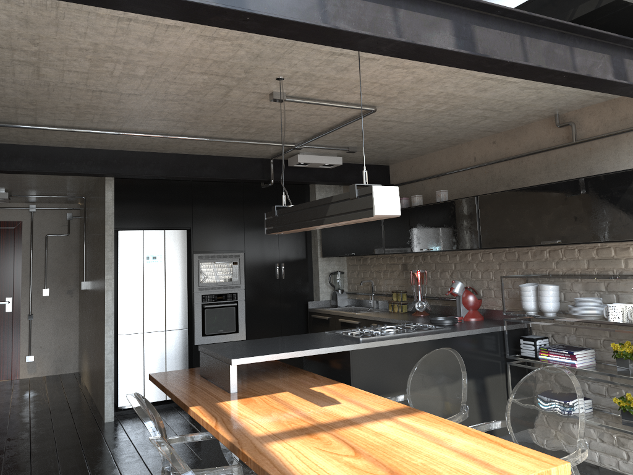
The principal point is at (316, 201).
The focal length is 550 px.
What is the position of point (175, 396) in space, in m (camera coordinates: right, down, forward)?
(-0.81, 1.11, 3.14)

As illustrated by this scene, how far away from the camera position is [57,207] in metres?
8.14

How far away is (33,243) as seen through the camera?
794 centimetres

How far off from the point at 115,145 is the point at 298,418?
286 cm

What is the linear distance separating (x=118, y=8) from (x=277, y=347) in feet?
7.99

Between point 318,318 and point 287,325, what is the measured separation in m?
0.47

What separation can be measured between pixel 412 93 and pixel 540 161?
4.75ft

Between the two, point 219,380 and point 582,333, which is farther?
point 582,333

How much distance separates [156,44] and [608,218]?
274 cm

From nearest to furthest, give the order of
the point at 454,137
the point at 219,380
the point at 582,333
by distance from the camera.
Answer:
the point at 219,380
the point at 582,333
the point at 454,137

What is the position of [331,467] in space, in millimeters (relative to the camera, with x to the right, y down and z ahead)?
(52, 946, 1946)

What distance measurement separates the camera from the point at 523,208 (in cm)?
386

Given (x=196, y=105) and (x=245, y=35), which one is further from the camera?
(x=196, y=105)

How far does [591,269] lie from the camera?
382cm

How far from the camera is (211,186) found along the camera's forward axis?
621 cm

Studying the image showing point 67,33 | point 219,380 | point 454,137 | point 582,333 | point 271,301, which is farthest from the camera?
point 271,301

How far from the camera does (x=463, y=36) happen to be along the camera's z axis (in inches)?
88.5

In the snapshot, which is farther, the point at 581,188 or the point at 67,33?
the point at 581,188

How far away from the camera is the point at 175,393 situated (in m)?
3.19

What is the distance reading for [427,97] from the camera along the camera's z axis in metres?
3.49

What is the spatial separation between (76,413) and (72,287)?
282cm

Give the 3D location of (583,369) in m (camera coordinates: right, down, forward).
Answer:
(1.72, 1.08, 3.52)

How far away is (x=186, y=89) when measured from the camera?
10.3 feet
